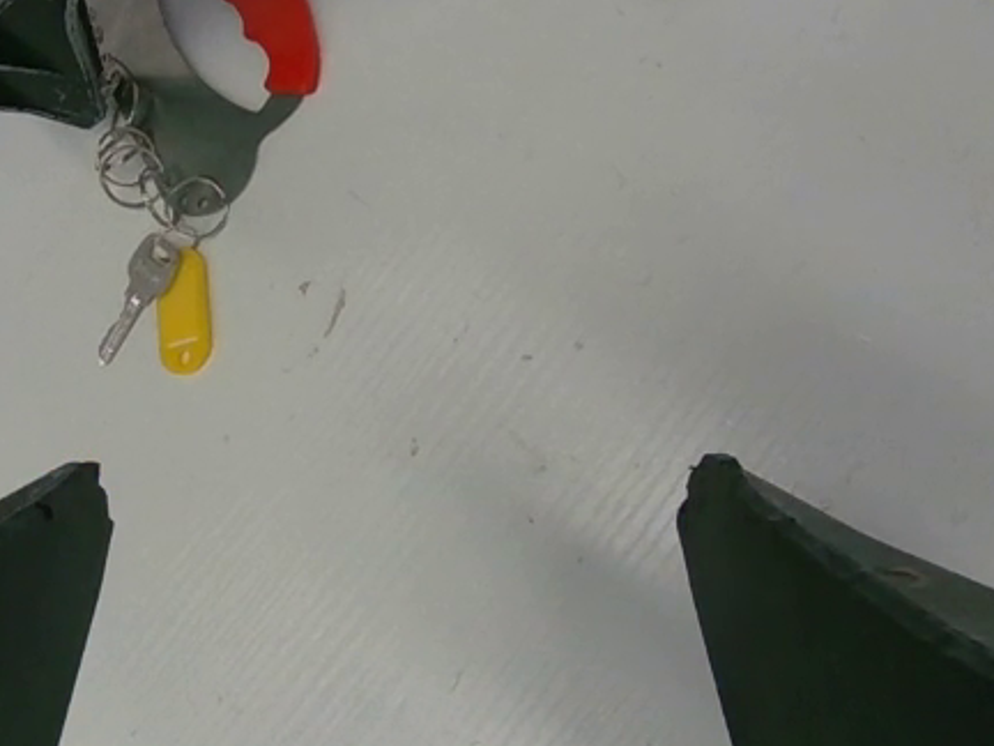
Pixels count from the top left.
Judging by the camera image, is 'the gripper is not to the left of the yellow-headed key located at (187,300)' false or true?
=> true
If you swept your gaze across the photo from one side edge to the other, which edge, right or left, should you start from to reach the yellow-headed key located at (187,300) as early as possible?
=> left
